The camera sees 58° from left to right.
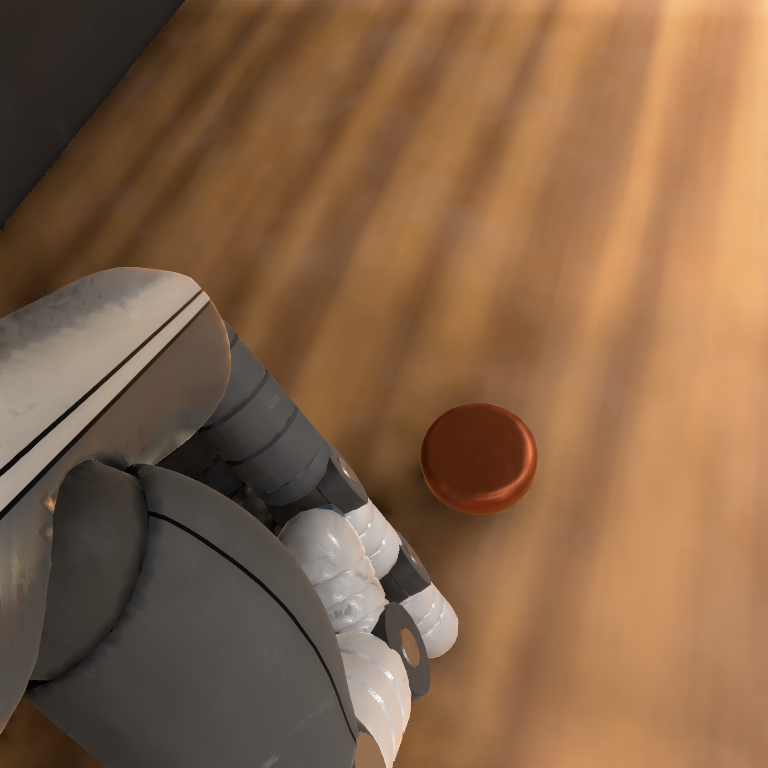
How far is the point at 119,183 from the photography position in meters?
0.392

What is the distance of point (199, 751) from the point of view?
3.98 inches

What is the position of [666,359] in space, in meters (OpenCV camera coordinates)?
(0.112, -0.010, 0.274)

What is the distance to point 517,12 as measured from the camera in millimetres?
423

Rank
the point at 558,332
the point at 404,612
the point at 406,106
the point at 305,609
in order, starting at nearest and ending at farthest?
1. the point at 305,609
2. the point at 404,612
3. the point at 558,332
4. the point at 406,106

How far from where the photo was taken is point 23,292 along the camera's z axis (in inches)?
13.95

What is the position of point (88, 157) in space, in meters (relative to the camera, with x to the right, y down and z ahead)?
(-0.175, -0.134, 0.410)

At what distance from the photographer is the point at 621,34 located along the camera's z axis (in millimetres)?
394

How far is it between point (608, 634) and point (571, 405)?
8.6 cm

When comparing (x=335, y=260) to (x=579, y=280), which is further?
(x=335, y=260)

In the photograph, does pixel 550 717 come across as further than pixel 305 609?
Yes

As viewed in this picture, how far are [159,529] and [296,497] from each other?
88 mm

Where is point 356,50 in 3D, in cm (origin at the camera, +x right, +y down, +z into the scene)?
(-1.7, -20.6, 42.8)

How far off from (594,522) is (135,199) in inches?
11.57

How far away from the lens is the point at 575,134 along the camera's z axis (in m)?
0.354

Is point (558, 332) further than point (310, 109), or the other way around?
point (310, 109)

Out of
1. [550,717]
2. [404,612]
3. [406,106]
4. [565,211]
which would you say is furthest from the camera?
[406,106]

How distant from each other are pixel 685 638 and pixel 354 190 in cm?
25.3

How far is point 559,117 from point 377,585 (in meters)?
0.282

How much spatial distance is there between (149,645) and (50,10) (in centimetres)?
41.7

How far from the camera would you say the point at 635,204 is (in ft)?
1.054

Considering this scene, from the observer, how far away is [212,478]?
0.207m

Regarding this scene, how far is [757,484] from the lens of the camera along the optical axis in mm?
241
